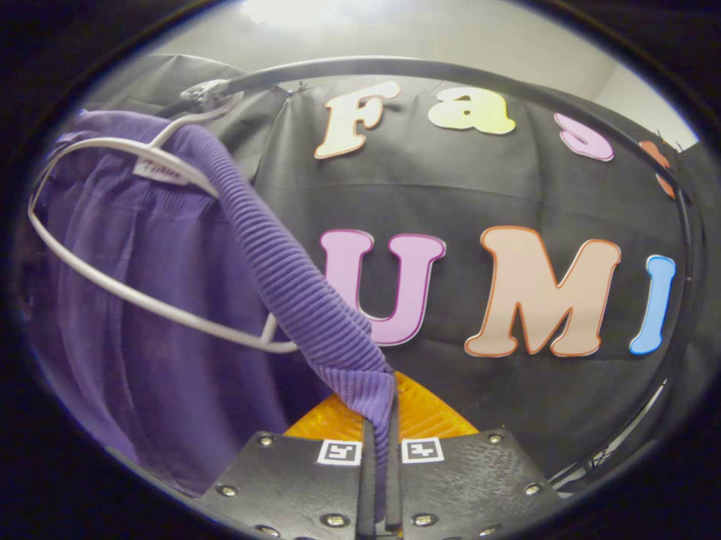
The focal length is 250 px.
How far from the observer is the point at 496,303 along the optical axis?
0.393 metres

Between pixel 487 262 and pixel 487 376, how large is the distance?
269 mm

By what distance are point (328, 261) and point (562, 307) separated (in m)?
0.540

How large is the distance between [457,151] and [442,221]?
21.8 cm

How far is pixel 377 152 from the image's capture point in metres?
0.562

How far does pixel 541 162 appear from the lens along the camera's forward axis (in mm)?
384

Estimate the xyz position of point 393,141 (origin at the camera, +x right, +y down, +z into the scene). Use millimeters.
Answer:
(82, -392, 551)

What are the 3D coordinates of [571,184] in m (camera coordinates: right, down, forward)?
(0.470, -0.227, 0.348)

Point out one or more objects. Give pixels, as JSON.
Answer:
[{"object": "purple garment", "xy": [146, 322]}, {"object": "white hanger", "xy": [122, 292]}]

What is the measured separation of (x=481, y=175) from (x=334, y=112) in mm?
588

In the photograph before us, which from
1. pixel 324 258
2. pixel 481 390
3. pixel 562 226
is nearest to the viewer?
pixel 562 226

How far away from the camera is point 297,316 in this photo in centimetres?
8.9

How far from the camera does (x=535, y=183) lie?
383 mm

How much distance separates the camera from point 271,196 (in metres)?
0.679

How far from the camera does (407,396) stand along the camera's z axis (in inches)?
3.72

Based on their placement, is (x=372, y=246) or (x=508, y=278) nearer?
(x=508, y=278)

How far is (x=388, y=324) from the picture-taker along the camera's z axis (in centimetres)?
49.9

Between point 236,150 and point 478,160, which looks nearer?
point 478,160
